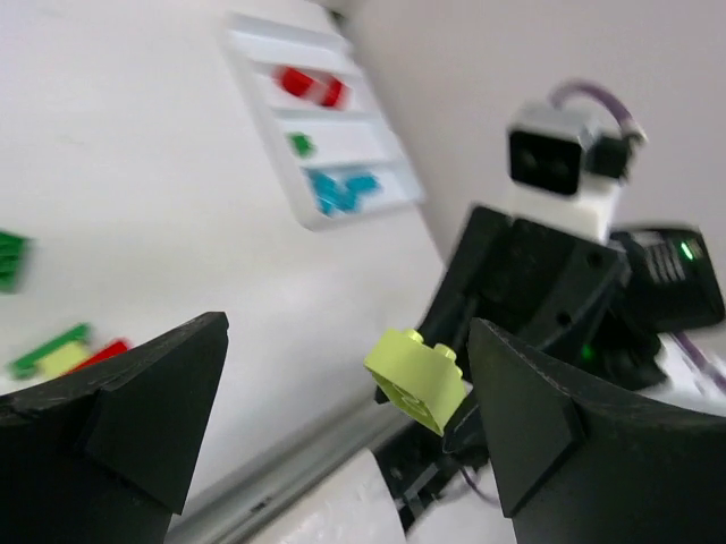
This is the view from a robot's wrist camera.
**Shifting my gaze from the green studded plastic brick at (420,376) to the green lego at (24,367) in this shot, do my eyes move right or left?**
left

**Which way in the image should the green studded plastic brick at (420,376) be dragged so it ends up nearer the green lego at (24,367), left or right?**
left

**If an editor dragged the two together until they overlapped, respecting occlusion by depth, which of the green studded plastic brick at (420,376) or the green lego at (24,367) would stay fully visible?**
the green studded plastic brick

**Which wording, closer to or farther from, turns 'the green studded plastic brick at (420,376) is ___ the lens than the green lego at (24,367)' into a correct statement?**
closer to

